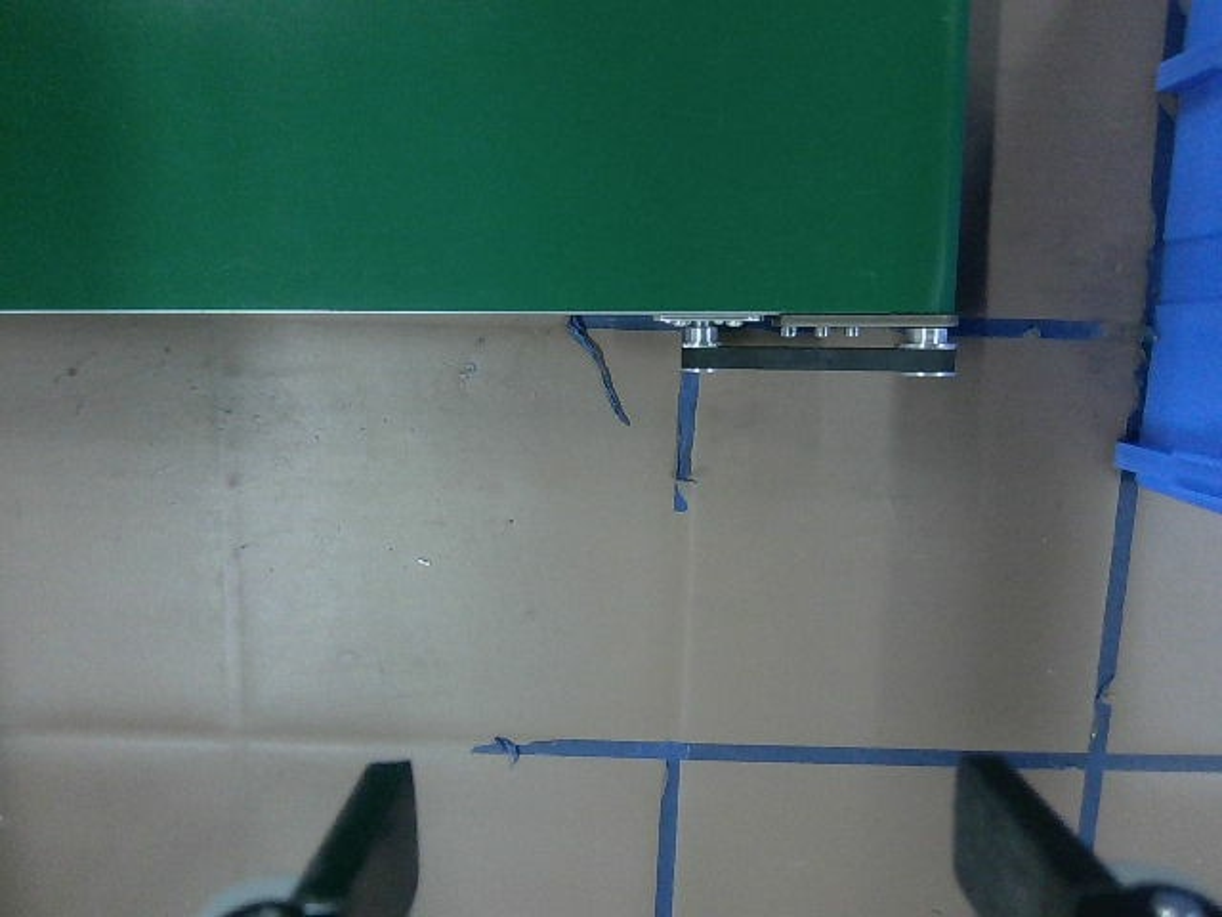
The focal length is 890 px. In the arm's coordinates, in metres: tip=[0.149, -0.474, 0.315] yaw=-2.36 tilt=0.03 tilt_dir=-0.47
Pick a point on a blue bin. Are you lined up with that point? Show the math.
Blue bin: pixel (1177, 457)
Going straight down, the gripper lands at: (644, 516)
Gap right in the image ~ 0.249 m
Gap up in the image ~ 0.032 m
Image right, in the arm's axes = (cos(yaw), sin(yaw)) = (cos(-2.36), sin(-2.36)) = (-0.710, -0.704)
Image up, in the arm's axes = (-sin(yaw), cos(yaw)) = (0.704, -0.710)
Move = gap right * image right + gap up * image up = 0.249 * (-0.710, -0.704) + 0.032 * (0.704, -0.710) = (-0.154, -0.198) m
New position = tip + move = (0.149, -0.474) + (-0.154, -0.198) = (-0.005, -0.672) m
Distance to move = sqrt((-0.154)**2 + (-0.198)**2) = 0.251 m
Lined up (within 0.02 m)? 0.251 >= 0.02, so no
